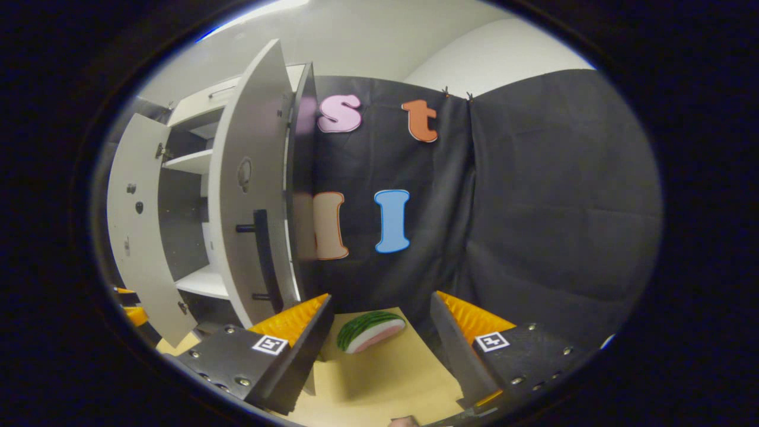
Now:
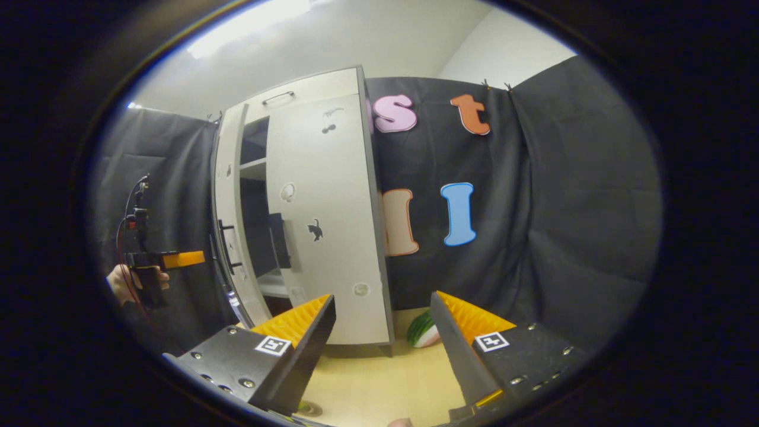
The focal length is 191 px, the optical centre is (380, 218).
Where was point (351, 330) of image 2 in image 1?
hidden
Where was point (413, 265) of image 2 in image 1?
[341, 270]
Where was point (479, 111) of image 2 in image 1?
[430, 118]
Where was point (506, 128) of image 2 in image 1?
[454, 137]
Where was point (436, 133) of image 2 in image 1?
[379, 137]
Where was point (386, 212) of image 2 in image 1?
[315, 215]
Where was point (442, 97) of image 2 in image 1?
[393, 101]
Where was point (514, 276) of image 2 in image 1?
[451, 284]
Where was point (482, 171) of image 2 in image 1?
[421, 179]
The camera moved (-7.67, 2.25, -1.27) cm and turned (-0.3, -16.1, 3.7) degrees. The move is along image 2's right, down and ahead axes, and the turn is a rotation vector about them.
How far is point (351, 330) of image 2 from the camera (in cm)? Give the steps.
Same point in image 1: hidden, so can't triangulate
Depth ≈ 49.2 cm
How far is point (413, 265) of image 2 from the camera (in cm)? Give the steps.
Same point in image 1: (341, 270)
Lens distortion: too large to triangulate
Depth ≈ 89.5 cm
